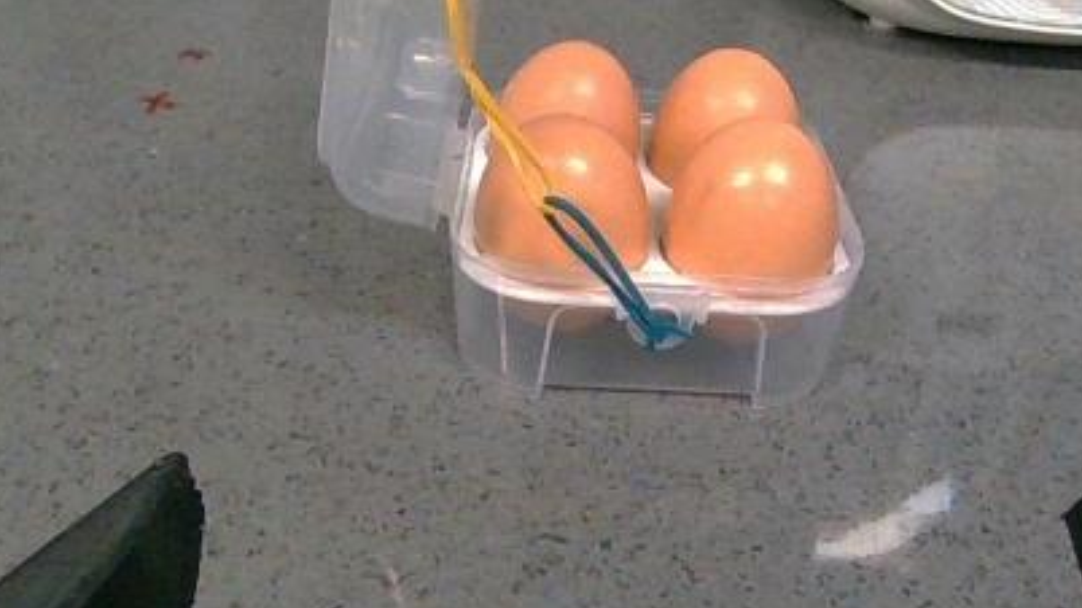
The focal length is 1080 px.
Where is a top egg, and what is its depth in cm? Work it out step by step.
Pixel: (577, 79)
Opposite edges: (516, 73), (638, 105)
Apparent size = sqrt((638 - 516)**2 + (105 - 73)**2) = 126 px
Real size ~ 3.4 cm
Depth = focal length * real size / apparent size = 1080 * 3.4 / 126 = 29.1 cm
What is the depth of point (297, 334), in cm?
28.1
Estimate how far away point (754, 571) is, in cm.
22.2
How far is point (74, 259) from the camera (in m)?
0.306
